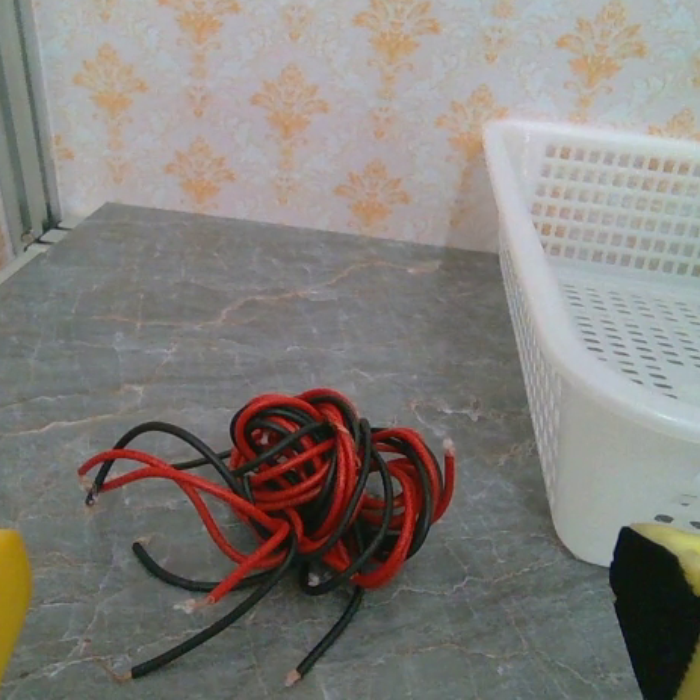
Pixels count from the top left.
Measured along the approach axis, the fingertips are short of the white basket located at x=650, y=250 by 36 centimeters.
To center on the white basket, the arm must translate right.
